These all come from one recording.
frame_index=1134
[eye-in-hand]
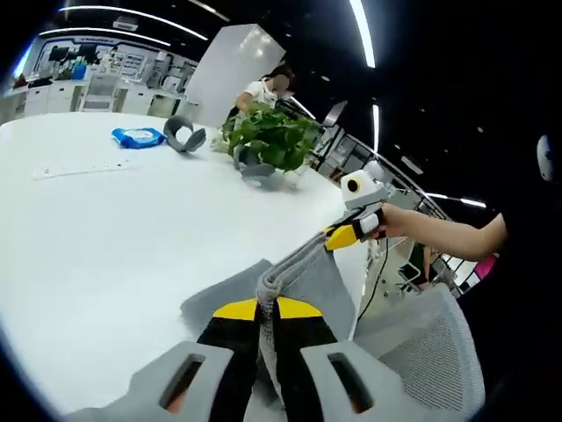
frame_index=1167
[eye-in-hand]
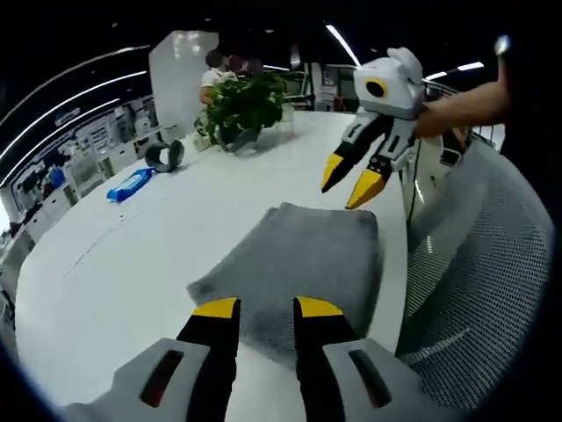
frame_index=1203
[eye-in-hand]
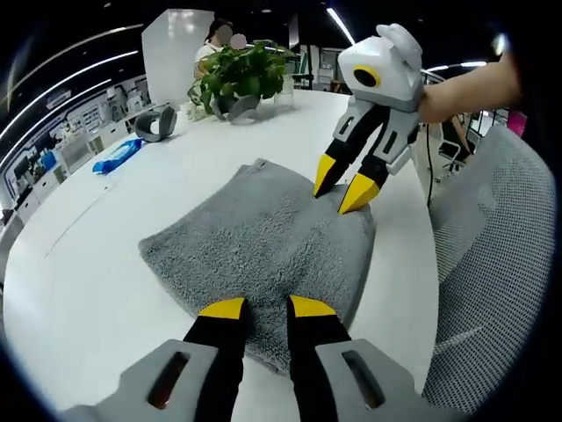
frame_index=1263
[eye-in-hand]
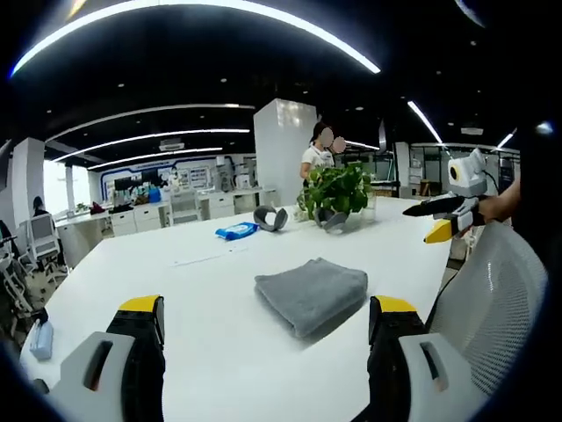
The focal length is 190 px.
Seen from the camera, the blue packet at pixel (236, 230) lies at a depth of 787 millimeters.
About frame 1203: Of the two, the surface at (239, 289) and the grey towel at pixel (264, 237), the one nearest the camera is the surface at (239, 289).
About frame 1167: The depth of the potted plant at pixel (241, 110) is 571 millimeters.
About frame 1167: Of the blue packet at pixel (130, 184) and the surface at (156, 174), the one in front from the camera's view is the blue packet at pixel (130, 184).
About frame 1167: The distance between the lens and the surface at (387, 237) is 245 millimeters.
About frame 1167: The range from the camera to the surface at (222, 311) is 85 millimeters.
